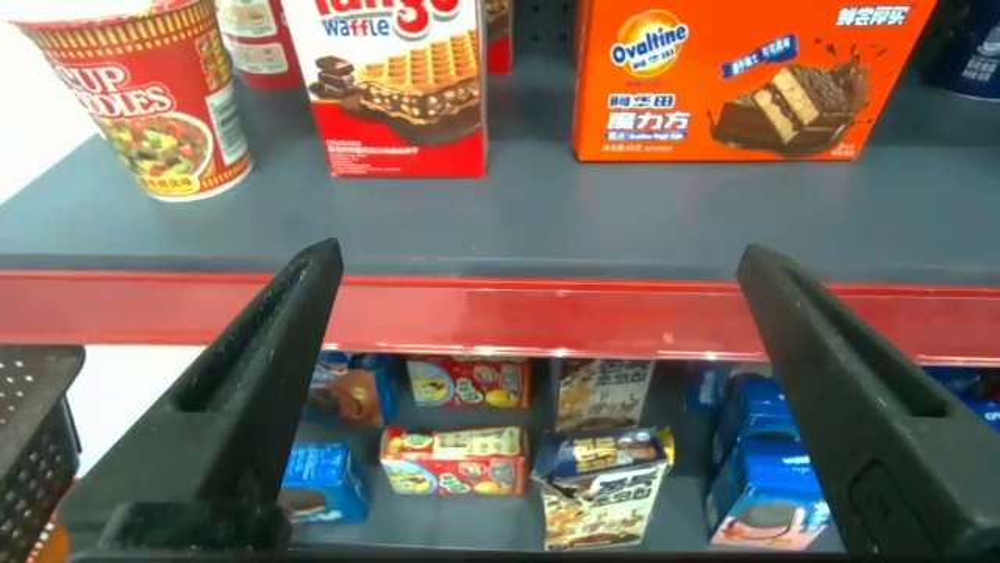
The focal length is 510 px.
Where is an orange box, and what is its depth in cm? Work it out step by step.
Location: (721, 80)
Endpoints: (578, 80), (894, 80)
Size in pixels = 894 - 578 = 316 px
Real size ≈ 17.7 cm
Depth = focal length * real size / size in pixels = 510 * 17.7 / 316 = 28.6 cm
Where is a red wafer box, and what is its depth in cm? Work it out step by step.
Location: (391, 52)
Endpoints: (307, 88), (483, 88)
Size in pixels = 483 - 307 = 176 px
Real size ≈ 9.6 cm
Depth = focal length * real size / size in pixels = 510 * 9.6 / 176 = 27.8 cm
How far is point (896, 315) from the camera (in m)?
0.245
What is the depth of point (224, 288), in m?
0.255
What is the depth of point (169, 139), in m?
0.276
